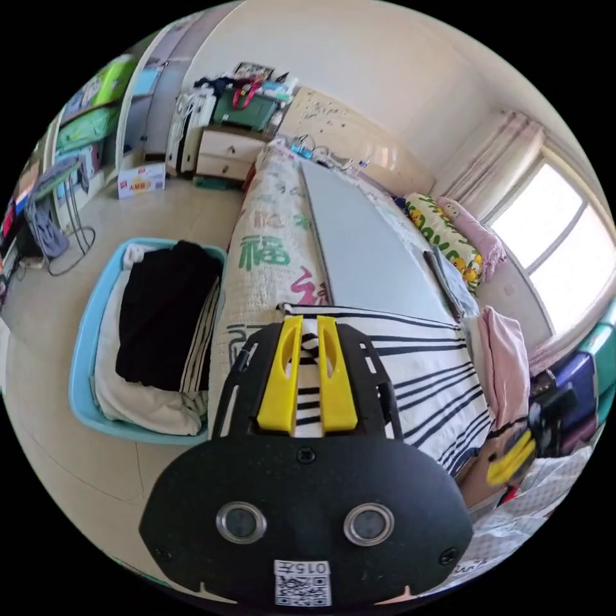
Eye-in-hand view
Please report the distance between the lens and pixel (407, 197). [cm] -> 186.2
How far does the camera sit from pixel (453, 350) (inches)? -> 19.4
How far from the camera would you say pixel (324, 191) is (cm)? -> 77.5
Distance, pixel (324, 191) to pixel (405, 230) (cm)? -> 80.1
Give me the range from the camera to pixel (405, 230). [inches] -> 47.4
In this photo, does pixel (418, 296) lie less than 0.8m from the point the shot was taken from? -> yep
